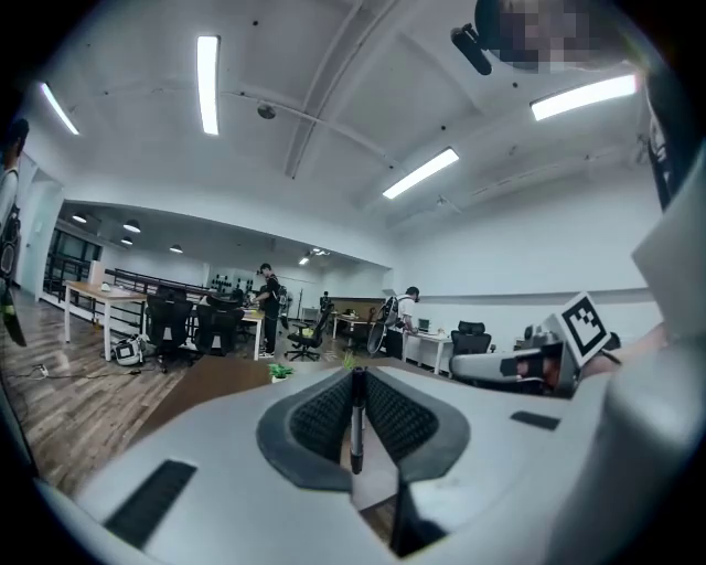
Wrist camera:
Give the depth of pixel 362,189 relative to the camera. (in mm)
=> 3161 mm
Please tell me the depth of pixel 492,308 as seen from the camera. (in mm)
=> 2160 mm
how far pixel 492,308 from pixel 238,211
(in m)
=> 4.487 m
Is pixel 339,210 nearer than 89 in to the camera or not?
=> No
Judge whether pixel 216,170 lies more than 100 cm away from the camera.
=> Yes
